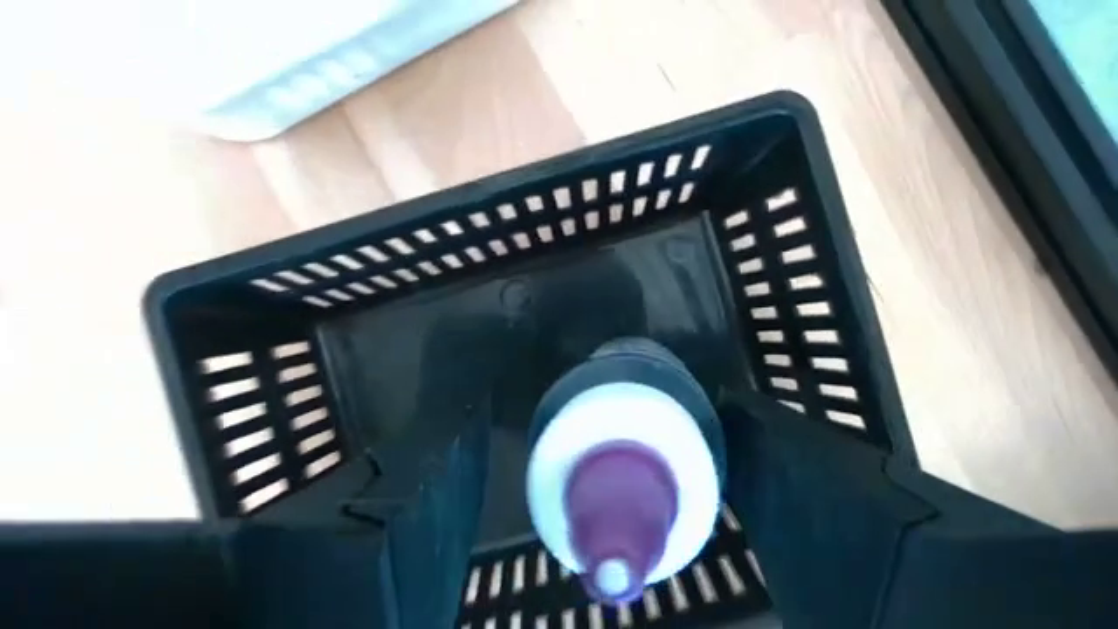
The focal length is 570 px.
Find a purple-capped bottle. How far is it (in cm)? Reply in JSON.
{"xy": [626, 462], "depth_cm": 6.9}
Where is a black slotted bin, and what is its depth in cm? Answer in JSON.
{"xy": [339, 334], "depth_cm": 17.7}
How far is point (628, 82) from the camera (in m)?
0.176
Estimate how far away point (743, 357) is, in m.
0.173
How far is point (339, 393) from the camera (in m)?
0.177
